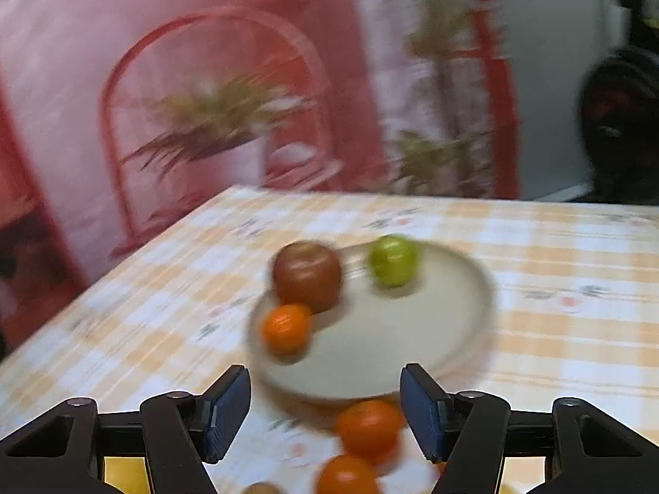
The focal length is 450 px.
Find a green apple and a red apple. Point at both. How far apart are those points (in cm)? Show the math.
Green apple: at (394, 258), depth ≈ 37.4 cm
Red apple: at (307, 269), depth ≈ 36.0 cm
Difference across the image ≈ 7.2 cm
Depth difference = 37.4 - 36.0 = 1.4 cm
Total distance = sqrt(difference across the image^2 + depth difference^2) = sqrt(7.2^2 + 1.4^2) = 7.3 cm
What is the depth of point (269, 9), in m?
0.70
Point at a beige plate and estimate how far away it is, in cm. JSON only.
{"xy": [435, 321], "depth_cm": 34.2}
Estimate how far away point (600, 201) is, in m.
1.32
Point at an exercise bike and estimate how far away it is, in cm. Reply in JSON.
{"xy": [653, 130], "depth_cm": 98.6}
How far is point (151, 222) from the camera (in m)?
0.76
